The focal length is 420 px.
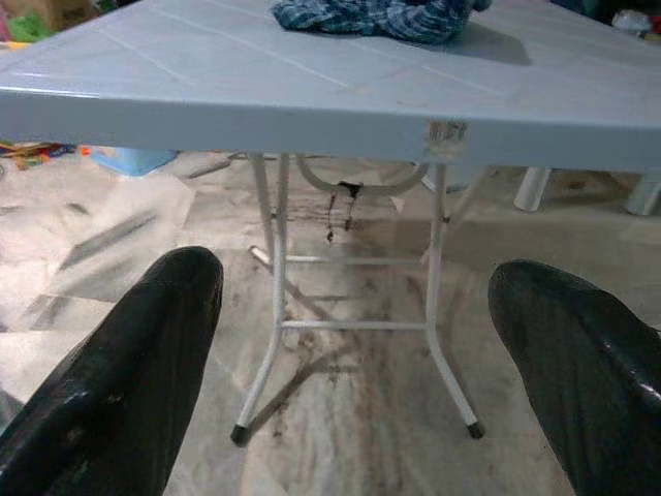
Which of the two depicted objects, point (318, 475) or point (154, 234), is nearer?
point (318, 475)

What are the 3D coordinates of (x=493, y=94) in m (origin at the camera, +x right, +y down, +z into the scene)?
(0.138, -0.134, 0.364)

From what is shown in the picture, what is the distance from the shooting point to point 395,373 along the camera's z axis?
0.958 metres

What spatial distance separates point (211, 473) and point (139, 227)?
0.794 metres

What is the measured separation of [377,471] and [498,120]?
28.34 inches

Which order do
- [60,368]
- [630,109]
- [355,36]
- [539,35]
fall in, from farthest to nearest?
1. [539,35]
2. [355,36]
3. [630,109]
4. [60,368]

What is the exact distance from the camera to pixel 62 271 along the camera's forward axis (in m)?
1.138

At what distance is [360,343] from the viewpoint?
1.015 m

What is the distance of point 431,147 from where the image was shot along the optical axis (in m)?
0.327

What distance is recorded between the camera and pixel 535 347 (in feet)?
0.273

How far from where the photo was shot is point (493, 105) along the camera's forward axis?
339mm

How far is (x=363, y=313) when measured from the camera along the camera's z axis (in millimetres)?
1085

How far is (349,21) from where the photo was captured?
0.491 m

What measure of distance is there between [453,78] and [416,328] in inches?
23.68

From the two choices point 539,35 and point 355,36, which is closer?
point 355,36

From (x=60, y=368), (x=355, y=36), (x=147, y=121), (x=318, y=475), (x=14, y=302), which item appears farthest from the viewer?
(x=14, y=302)

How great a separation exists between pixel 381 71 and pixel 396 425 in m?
0.721

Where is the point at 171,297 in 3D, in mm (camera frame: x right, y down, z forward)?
(-29, 9, 74)

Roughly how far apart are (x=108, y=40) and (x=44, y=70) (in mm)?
108

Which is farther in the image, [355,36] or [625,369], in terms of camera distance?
[355,36]

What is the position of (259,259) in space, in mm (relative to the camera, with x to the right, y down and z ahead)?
(-215, 34, 1217)

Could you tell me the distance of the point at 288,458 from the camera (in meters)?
0.811

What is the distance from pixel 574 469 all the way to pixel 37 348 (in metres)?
1.154
